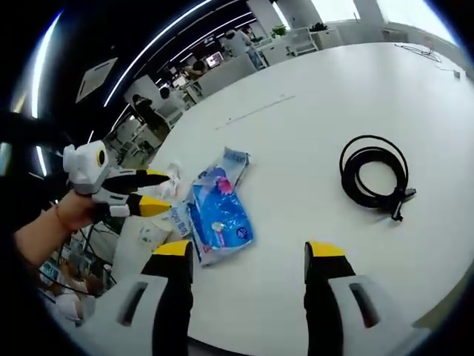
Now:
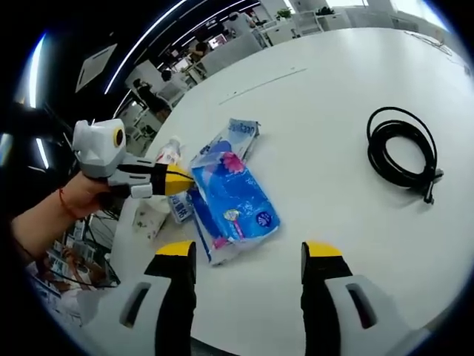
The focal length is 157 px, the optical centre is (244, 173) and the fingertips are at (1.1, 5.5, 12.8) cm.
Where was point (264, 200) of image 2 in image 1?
[244, 218]
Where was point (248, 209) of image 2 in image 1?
[231, 223]
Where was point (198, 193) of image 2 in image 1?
[195, 207]
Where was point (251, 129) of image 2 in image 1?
[242, 159]
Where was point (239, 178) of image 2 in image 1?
[228, 198]
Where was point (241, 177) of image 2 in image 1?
[229, 198]
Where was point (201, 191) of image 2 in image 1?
[197, 205]
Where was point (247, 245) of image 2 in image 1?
[227, 252]
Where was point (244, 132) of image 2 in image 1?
[236, 161]
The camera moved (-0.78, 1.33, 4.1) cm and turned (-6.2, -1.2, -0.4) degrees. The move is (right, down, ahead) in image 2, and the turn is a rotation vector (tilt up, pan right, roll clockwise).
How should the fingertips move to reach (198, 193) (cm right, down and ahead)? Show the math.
Same point in image 1: (195, 207)
Lens distortion: small
Corrected for the turn = (195, 207) rotated by (6.2, 1.2, 0.4) degrees = (199, 189)
Disparity in y = 189 − 193 = -4 px, too small to triangulate
Depth ≈ 22.5 cm
Right of the camera ≈ -7.0 cm
Down from the camera ≈ 3.0 cm
Offset = (right, down, depth) − fingertips = (-7.0, 3.0, 22.5) − (1.1, 5.5, 12.8) = (-8.1, -2.5, 9.7) cm
Between the fingers? no
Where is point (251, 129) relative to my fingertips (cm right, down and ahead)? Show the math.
Same point in image 1: (242, 159)
Lens distortion: small
Corrected for the turn = (242, 159) rotated by (6.2, 1.2, 0.4) degrees = (245, 142)
Disparity in y = 142 − 129 = 13 px
Pixels from centre = 142 − 173 = -31 px
Depth = (focal length × move down − pixels from centre × move ahead) / disparity = (157 × 1.33 − (-31) × 4.1) / 13 = (208.81 − (-127.1)) / 13 = 335.91 / 13 = 25.8 cm
Right of the camera ≈ 1.1 cm
Down from the camera ≈ -7.5 cm
Offset = (right, down, depth) − fingertips = (1.1, -7.5, 25.8) − (1.1, 5.5, 12.8) = (0.0, -13.0, 13.0) cm
Between the fingers? no
